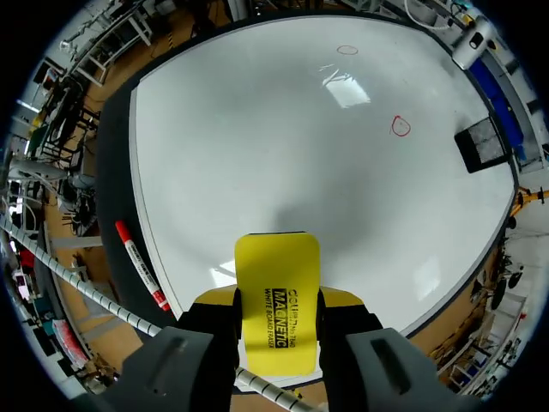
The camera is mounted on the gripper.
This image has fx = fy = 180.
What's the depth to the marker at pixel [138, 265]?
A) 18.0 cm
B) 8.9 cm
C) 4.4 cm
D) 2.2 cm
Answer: A)
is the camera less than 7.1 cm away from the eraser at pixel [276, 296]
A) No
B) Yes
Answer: A)
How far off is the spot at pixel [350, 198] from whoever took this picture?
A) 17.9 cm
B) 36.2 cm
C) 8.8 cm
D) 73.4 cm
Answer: A)
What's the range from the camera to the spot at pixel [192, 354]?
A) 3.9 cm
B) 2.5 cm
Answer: A)
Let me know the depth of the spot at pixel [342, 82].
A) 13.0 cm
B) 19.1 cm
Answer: B)
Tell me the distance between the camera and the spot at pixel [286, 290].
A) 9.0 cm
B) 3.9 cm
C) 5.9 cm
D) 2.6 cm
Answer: A)
